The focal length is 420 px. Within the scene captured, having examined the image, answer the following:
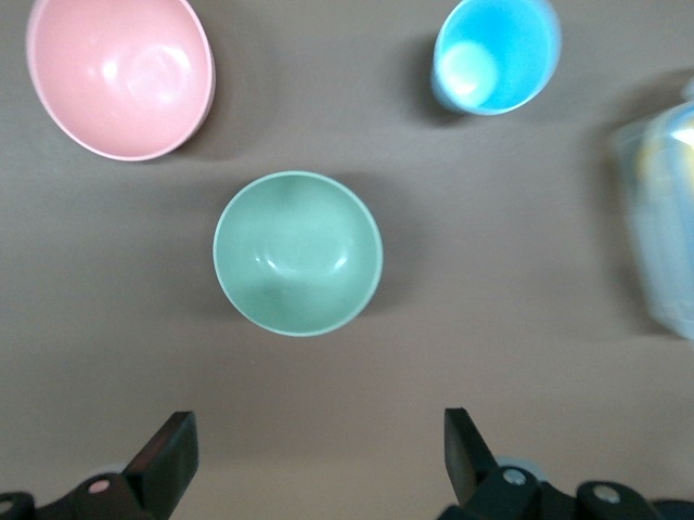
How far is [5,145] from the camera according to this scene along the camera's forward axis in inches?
14.82

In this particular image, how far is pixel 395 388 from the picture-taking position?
1.380ft

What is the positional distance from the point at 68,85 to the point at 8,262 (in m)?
0.19

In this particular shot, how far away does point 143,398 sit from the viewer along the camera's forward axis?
0.43 meters

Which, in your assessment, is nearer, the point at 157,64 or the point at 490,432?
the point at 157,64

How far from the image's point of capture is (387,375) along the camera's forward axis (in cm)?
41.8

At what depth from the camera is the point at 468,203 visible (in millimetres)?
378

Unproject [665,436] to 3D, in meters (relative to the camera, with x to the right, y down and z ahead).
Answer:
(0.321, 0.178, 0.423)

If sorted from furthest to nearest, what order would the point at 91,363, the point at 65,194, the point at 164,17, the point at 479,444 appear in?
the point at 91,363
the point at 65,194
the point at 164,17
the point at 479,444

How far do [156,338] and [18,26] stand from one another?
11.70 inches

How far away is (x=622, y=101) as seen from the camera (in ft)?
1.16

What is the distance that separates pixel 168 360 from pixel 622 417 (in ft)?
1.52

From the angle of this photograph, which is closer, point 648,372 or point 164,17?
point 164,17

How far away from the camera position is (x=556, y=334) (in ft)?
1.32

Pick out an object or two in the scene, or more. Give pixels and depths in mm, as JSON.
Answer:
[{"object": "pink bowl", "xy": [118, 76], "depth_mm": 355}, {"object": "green bowl", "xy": [296, 251], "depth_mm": 386}]

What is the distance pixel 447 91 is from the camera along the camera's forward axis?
315mm

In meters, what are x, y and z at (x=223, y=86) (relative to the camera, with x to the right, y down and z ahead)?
(-0.109, -0.153, 0.362)

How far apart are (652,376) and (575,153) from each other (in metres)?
0.23
